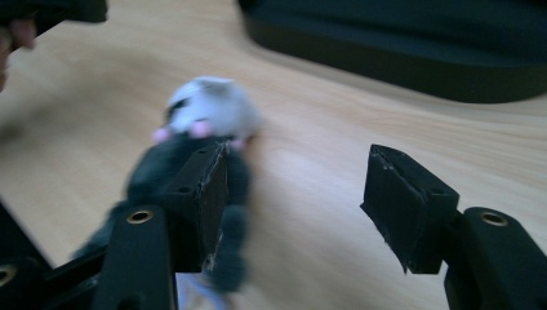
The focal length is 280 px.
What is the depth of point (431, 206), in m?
0.069
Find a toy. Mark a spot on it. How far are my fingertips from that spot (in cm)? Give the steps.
Where the fingertips would meet: at (295, 171), depth ≈ 11.2 cm
Toy: at (212, 111), depth ≈ 16.7 cm
Ahead = object depth - fingertip depth = 16.7 - 11.2 = 5.5 cm
Right of the fingertips ≈ -4.5 cm
Down from the fingertips ≈ -3.2 cm
Straight-line distance = √(ahead² + right² + down²) = √(5.5² + (-4.5)² + (-3.2)²) = 7.8 cm
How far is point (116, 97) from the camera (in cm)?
27.0
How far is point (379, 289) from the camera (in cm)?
13.3
